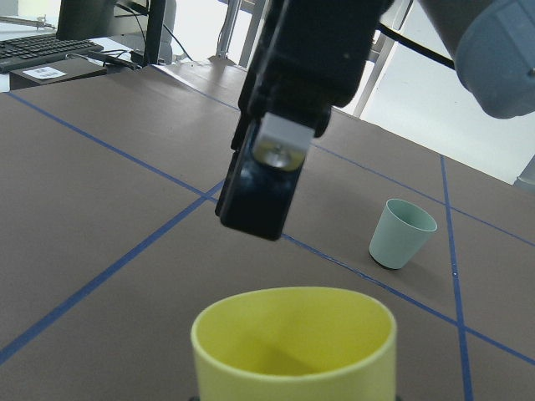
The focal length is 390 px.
[request] With respect to the yellow cup at x=290, y=342, where is the green cup at x=405, y=225 in depth from the camera: farther or closer?
[reply] farther
[request] Moving the green cup at x=405, y=225 horizontally to reach the yellow cup at x=290, y=342: right or left?
[reply] left
[request] In the image, to move the yellow cup at x=290, y=342 to the green cup at x=405, y=225, is the direction down or up?
[reply] up
[request] Considering the gripper fingers open to 20cm, is the green cup at x=405, y=225 too wide to fit between them? Write 1 for yes and 0 for no.
[reply] 0
